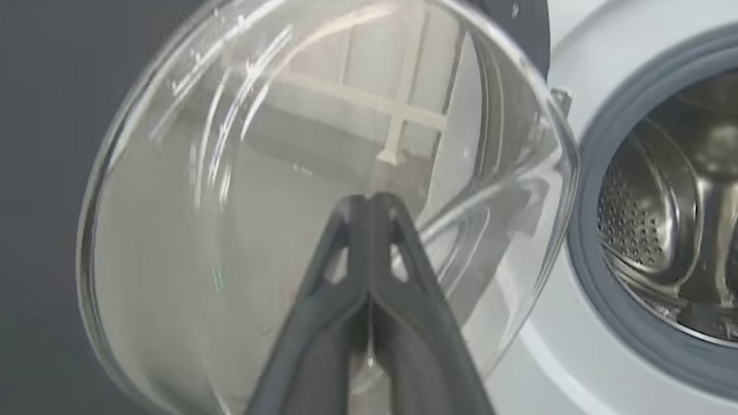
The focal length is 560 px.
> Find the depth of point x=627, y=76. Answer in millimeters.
511
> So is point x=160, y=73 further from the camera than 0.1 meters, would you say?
yes
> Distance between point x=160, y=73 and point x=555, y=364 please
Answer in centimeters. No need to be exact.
53
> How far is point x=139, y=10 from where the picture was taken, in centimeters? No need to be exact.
23
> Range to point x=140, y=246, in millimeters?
272
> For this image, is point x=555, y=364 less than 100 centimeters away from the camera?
yes
